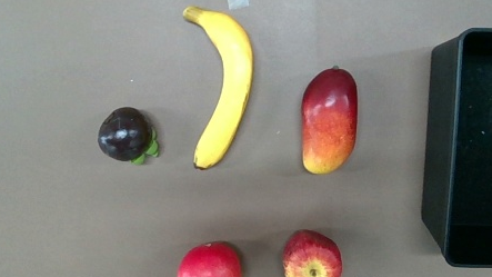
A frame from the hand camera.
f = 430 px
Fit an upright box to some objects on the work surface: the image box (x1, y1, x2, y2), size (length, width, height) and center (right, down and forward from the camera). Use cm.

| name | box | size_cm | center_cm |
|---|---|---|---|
| yellow banana | [183, 7, 253, 169] | [18.7, 7.6, 3.4] | [-2.9, -5.9, 50.6] |

